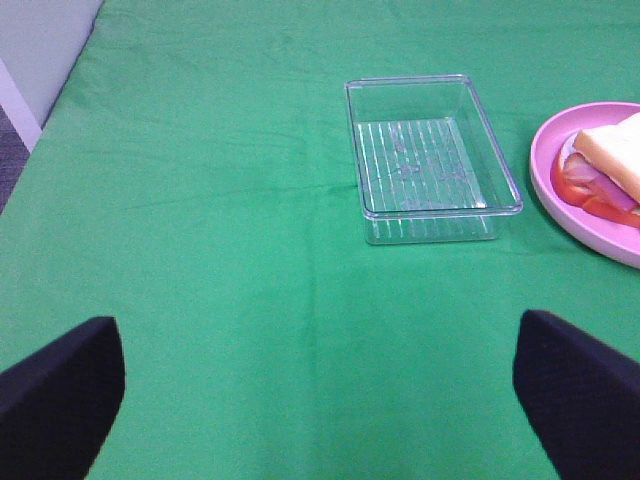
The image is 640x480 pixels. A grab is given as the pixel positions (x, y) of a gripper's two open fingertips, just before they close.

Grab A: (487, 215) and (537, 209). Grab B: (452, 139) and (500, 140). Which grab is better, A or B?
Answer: B

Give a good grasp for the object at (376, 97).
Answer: [[339, 165], [368, 163]]

